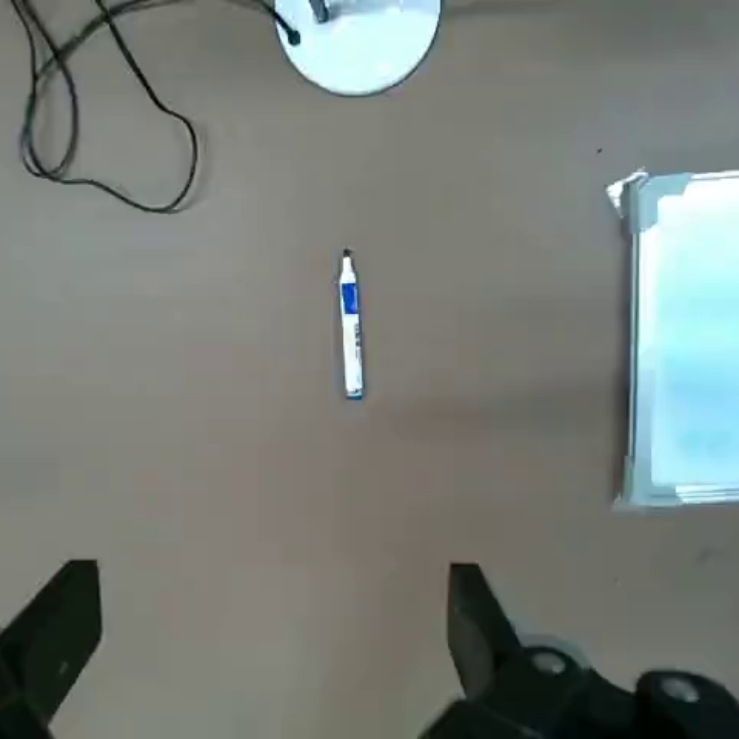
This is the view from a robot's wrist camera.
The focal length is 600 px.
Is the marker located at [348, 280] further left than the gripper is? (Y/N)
N

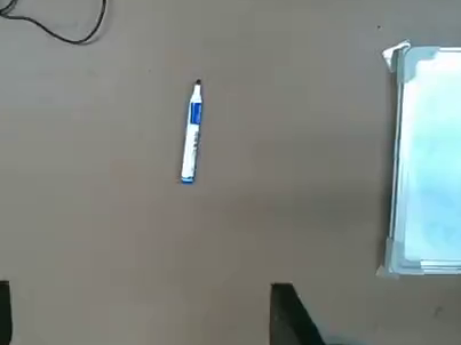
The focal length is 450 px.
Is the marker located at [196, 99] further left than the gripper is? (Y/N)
N

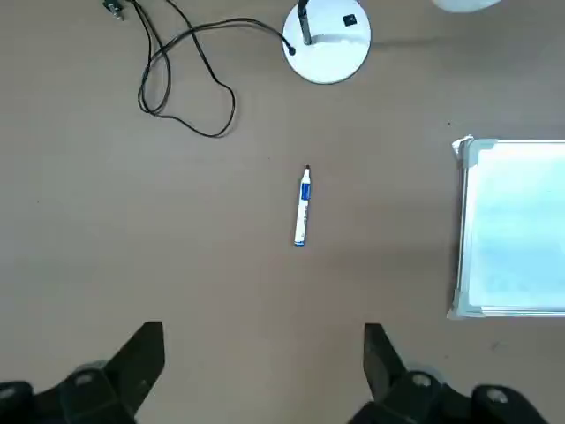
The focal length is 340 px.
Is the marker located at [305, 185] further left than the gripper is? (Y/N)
N

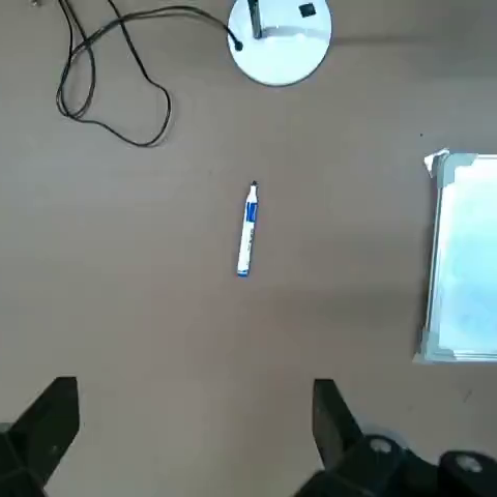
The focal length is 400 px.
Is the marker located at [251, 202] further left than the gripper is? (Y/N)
N

